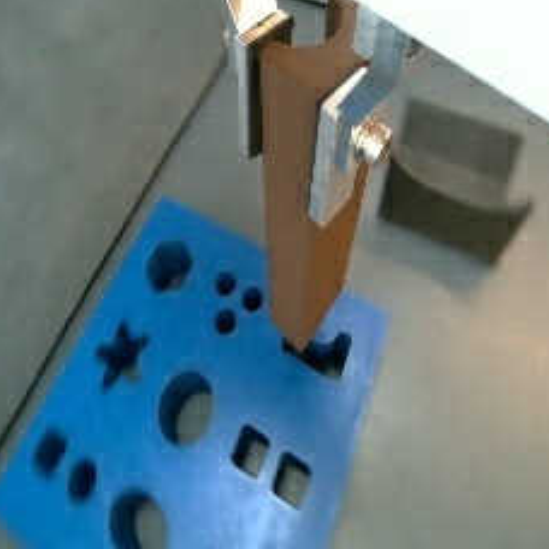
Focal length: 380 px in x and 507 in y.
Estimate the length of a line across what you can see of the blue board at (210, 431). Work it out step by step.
Real span ≈ 22.7 cm
Edge pixels: (70, 359), (340, 498)
Apparent span = √((340 - 70)² + (498 - 359)²) = 304 px
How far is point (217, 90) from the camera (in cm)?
49.3
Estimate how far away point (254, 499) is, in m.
0.259
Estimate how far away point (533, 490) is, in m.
0.290
